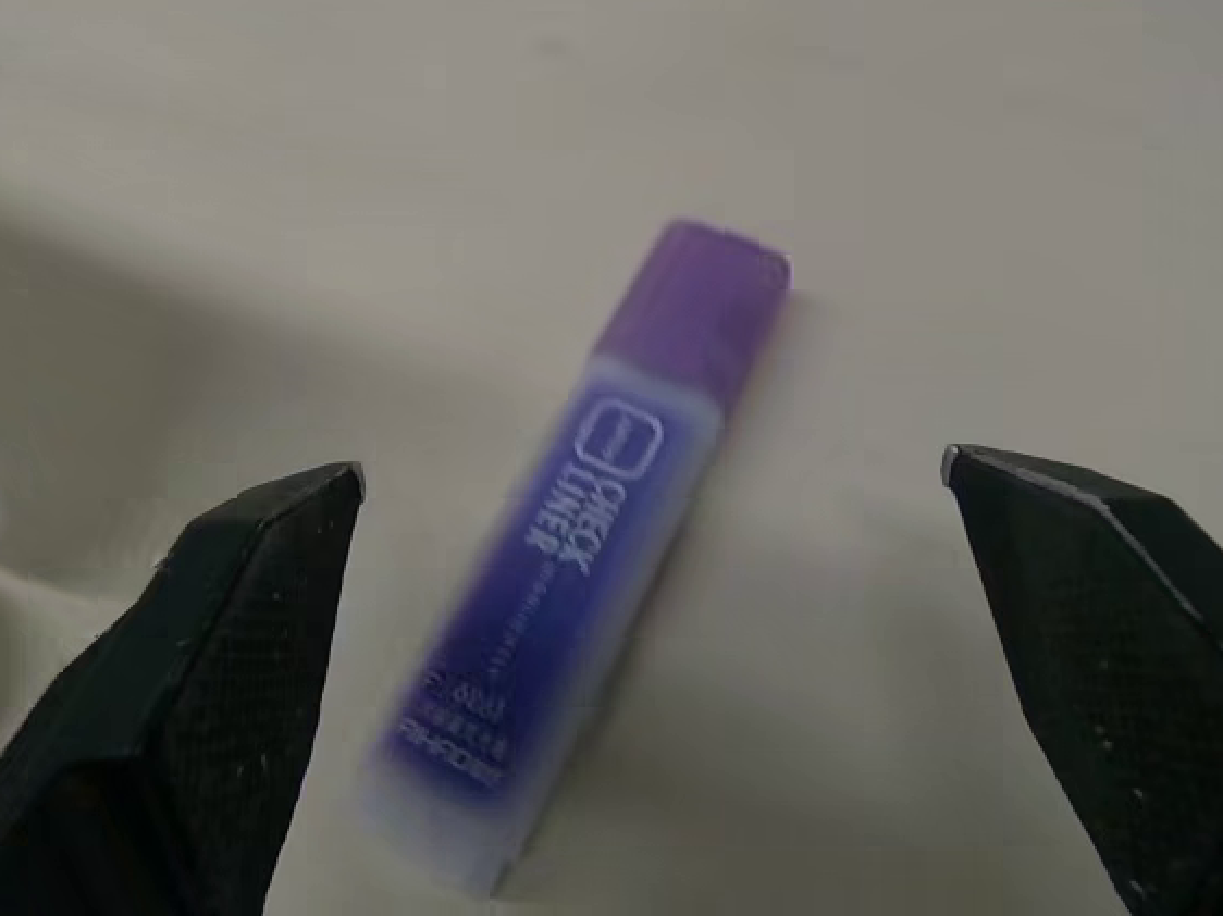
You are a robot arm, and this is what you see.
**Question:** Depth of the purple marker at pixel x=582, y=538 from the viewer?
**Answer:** 12.2 centimeters.

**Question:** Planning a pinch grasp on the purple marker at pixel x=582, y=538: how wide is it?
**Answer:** 2.3 centimeters.

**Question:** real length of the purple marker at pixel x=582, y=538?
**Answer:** 11.1 centimeters.

